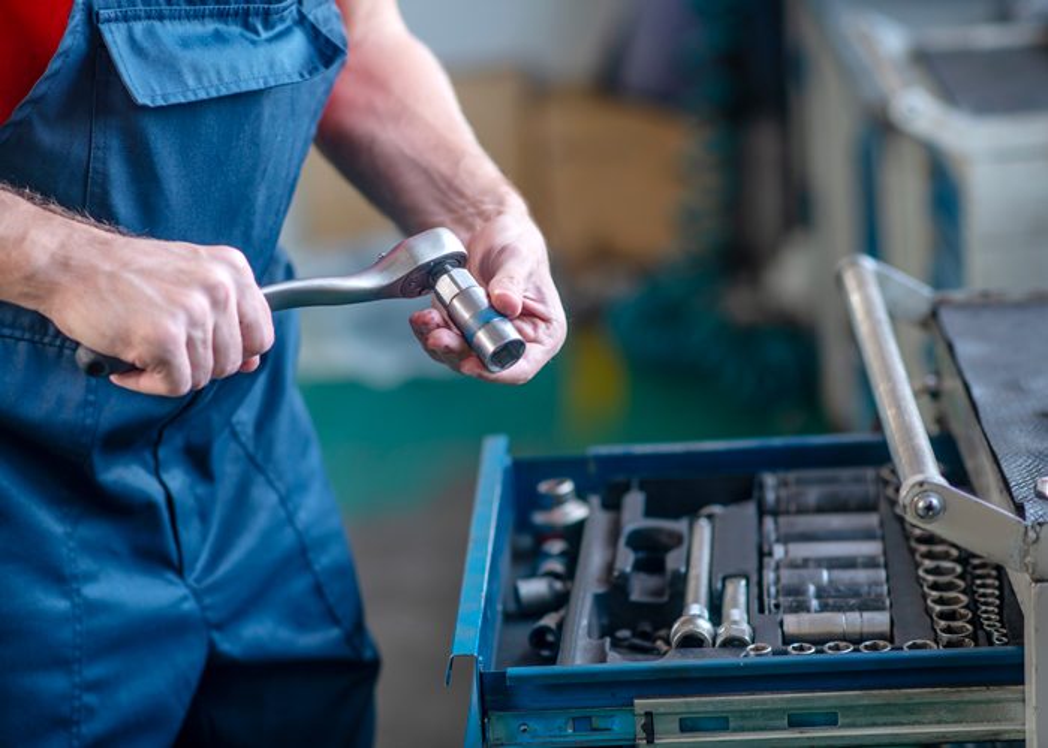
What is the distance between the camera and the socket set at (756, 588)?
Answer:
1654 mm
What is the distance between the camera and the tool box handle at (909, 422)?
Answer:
1572 mm
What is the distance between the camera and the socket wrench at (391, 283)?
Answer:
1579 mm
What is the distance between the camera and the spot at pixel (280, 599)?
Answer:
1830 mm
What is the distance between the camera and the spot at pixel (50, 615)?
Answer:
1636 mm
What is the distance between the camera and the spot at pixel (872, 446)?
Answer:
1850 mm
